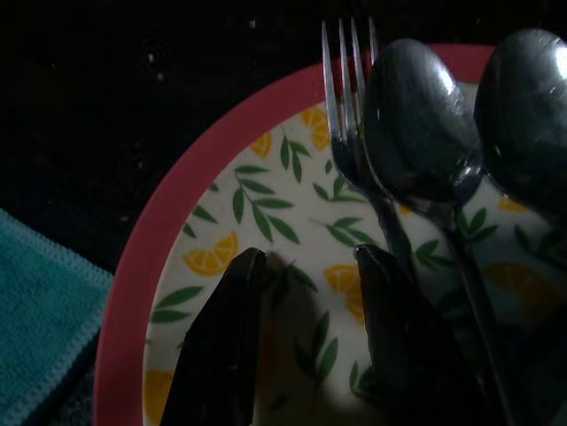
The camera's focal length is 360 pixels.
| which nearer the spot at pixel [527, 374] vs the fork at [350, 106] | spot at pixel [527, 374] |
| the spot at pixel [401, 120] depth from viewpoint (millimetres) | 112 |
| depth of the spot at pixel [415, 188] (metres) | 0.112 |
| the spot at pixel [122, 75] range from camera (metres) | 0.179 |
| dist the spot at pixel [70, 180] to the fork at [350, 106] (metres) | 0.119 |
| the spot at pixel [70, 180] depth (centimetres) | 15.1 |
